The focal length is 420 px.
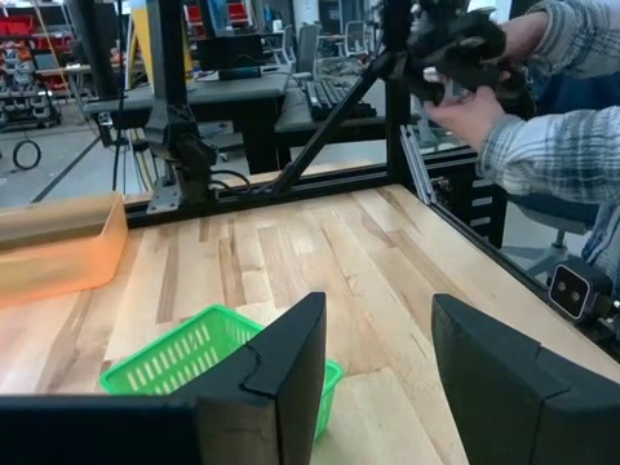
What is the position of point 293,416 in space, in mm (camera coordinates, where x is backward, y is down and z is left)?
(-70, 31, 3)

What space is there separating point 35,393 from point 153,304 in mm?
141

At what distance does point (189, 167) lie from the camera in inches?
27.14

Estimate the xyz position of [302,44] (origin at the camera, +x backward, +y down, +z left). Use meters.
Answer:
(-3.486, -1.557, 0.054)

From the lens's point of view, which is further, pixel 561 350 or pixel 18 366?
pixel 18 366

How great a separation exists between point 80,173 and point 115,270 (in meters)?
3.487

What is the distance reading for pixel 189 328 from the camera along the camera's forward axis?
0.370 m

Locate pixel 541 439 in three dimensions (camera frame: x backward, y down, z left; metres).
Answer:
(-0.056, 0.029, -0.032)

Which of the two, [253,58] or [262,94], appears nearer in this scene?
[262,94]

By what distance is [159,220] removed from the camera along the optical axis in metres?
0.710

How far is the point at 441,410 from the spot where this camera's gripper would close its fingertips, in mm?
265

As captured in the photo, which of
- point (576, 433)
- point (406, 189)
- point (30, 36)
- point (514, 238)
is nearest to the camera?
point (576, 433)

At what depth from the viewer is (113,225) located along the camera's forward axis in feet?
1.964

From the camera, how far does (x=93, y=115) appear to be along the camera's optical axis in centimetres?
102.8

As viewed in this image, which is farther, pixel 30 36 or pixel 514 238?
pixel 30 36

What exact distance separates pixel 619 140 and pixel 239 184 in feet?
2.029

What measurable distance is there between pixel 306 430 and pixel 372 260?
467 mm

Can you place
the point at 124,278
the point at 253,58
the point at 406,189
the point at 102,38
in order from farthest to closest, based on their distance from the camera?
the point at 253,58 → the point at 102,38 → the point at 406,189 → the point at 124,278

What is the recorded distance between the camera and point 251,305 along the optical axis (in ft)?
1.584

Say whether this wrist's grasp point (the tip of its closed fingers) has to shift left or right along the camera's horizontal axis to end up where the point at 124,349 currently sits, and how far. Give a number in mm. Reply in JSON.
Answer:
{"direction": "left", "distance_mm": 206}

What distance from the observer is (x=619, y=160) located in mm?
316

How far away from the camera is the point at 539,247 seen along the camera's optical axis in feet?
5.906

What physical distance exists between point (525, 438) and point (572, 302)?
0.393 metres

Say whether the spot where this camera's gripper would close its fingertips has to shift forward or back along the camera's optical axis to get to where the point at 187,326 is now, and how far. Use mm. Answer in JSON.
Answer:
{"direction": "forward", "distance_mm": 261}

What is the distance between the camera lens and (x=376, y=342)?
1.326 feet

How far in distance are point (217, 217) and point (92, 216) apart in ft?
0.627

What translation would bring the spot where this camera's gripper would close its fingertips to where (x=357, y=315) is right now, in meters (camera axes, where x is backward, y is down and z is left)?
(-0.336, 0.069, -0.033)
